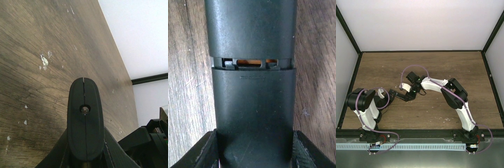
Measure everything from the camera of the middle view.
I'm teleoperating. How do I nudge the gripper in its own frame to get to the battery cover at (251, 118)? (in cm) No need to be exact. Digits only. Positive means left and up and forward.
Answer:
[+1, +2, -1]
